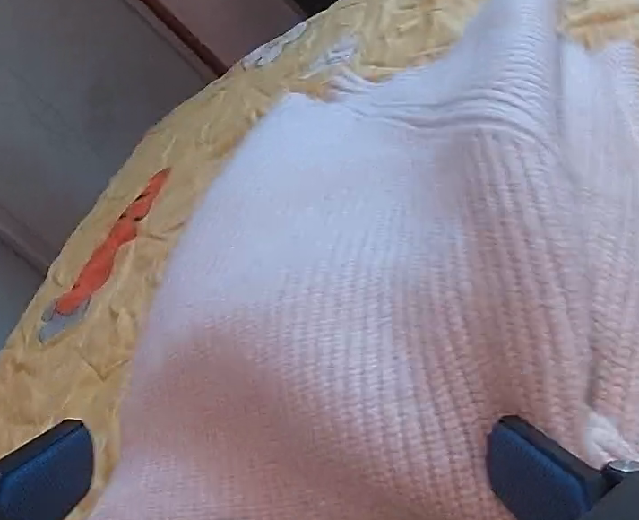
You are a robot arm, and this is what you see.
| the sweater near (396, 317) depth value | 7 inches |
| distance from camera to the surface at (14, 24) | 49 inches |
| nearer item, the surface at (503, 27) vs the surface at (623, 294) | the surface at (623, 294) |
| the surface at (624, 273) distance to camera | 7 inches |
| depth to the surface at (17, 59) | 48 inches |
